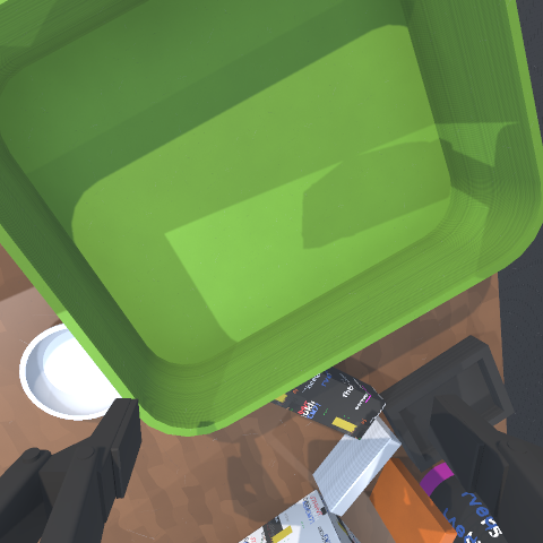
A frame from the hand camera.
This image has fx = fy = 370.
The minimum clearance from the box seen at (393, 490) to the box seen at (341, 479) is 0.05 metres.
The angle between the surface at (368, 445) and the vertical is 0 deg.
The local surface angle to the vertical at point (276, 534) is 0 deg.
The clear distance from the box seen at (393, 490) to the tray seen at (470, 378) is 0.01 metres.
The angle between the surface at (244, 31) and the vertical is 90 deg.
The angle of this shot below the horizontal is 67 deg.
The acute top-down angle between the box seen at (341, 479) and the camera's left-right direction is 53 deg.
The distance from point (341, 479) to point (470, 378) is 0.15 metres.
